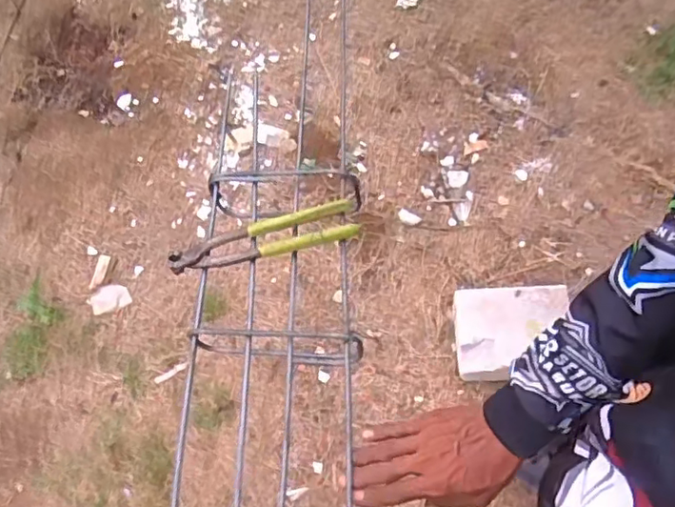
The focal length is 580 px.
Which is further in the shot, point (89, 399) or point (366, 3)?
point (366, 3)

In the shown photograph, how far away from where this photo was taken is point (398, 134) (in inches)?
66.92

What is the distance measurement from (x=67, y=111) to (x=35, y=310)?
655mm

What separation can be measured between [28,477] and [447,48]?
161.3cm

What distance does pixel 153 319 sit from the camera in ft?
4.927

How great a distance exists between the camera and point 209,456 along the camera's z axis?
1.349 meters

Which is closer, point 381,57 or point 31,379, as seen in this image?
point 31,379

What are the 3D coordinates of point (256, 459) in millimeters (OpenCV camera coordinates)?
(-189, 483, 1354)

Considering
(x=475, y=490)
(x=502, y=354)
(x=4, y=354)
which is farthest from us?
(x=4, y=354)

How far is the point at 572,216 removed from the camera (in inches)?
60.60

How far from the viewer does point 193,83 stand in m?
1.722

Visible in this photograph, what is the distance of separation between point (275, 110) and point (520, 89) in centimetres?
72.5

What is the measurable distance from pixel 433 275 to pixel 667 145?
0.724 metres

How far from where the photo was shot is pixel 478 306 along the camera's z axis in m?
1.350

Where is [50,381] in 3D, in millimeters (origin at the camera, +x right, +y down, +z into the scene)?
(-708, 316, 1429)

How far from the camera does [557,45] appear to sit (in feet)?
5.709

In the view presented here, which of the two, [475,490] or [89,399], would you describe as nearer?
[475,490]

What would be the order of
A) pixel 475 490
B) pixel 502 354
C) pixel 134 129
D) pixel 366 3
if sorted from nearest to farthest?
pixel 475 490
pixel 502 354
pixel 134 129
pixel 366 3

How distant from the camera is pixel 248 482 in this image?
134.0 cm

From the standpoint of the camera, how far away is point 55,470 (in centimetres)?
134.5

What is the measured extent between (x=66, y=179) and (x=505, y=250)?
122.7 centimetres

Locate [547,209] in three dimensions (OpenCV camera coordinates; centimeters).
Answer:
(56.8, -11.9, 156.0)

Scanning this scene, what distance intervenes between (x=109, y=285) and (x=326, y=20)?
3.525 ft
